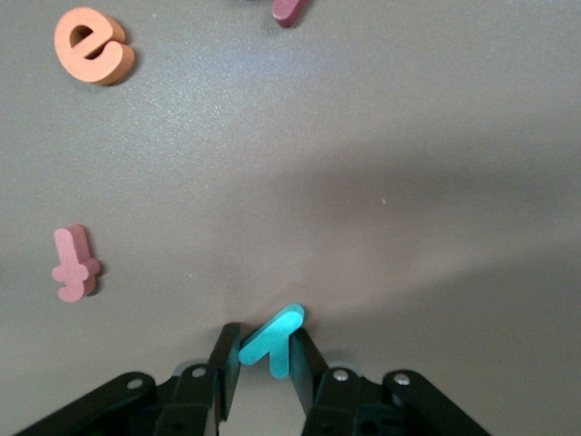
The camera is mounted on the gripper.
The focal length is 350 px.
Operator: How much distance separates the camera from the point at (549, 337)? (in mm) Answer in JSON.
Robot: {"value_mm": 142}
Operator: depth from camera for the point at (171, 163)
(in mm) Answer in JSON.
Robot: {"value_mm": 145}
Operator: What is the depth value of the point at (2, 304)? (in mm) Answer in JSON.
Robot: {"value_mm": 169}
